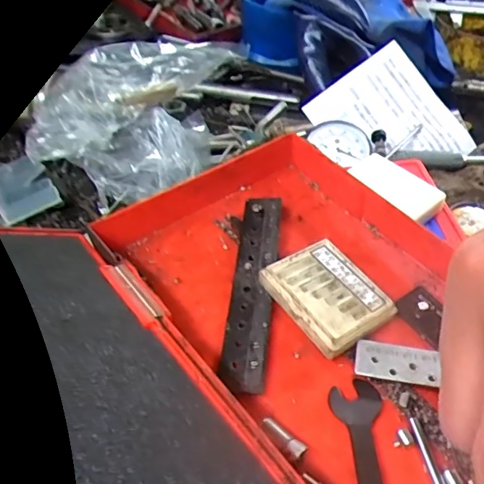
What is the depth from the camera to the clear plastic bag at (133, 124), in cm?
46.4
